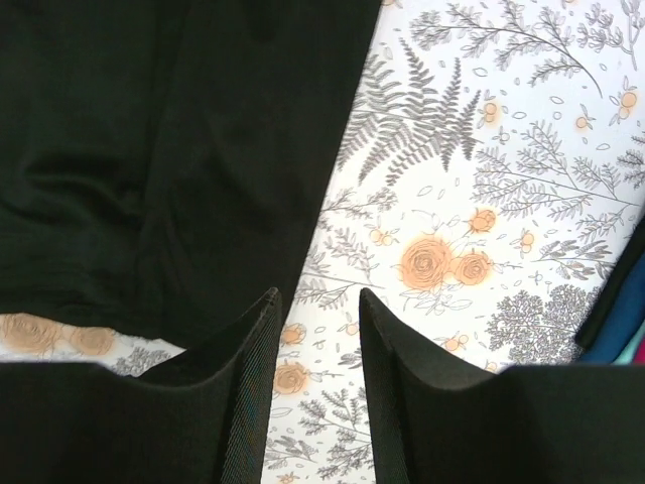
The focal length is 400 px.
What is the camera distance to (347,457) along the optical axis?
0.342 metres

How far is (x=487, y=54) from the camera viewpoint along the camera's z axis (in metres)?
0.279

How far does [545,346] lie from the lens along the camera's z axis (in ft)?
1.144

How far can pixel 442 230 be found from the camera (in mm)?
306

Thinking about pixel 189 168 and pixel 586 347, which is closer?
pixel 189 168

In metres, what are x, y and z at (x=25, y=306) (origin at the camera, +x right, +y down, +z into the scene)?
(-0.199, 0.040, 0.262)

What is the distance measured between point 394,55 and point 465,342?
23.2 centimetres

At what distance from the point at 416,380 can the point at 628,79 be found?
1.164ft

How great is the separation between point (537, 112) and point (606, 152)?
72 millimetres

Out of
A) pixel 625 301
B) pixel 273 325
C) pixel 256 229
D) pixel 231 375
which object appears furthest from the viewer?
pixel 625 301

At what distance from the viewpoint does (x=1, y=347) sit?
272 mm

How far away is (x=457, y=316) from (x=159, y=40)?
291 mm

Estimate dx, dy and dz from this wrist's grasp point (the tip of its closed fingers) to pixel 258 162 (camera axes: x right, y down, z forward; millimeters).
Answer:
(-41, -75, 115)

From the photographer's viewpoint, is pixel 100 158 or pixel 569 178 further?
pixel 569 178

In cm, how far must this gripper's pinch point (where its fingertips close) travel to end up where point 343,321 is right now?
16.6

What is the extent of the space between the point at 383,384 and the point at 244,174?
0.205 meters

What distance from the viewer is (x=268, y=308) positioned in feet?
0.400

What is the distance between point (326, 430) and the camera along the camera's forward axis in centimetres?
33.2

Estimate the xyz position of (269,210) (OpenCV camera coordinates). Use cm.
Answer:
(-3.7, -2.5, 27.2)

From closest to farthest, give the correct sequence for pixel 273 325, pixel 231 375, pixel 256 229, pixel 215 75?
1. pixel 231 375
2. pixel 273 325
3. pixel 215 75
4. pixel 256 229

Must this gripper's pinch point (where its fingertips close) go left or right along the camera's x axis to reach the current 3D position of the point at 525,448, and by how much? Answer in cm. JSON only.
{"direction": "right", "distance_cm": 1.9}

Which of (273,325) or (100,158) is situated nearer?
(273,325)

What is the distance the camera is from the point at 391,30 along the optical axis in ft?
0.869

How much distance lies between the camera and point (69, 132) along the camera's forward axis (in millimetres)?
242

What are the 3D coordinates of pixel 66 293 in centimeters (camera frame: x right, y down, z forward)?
(-17.2, 3.2, 26.2)

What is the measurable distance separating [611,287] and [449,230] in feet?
0.523

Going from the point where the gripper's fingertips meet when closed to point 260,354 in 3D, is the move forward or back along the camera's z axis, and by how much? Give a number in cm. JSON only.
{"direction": "back", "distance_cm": 4.9}
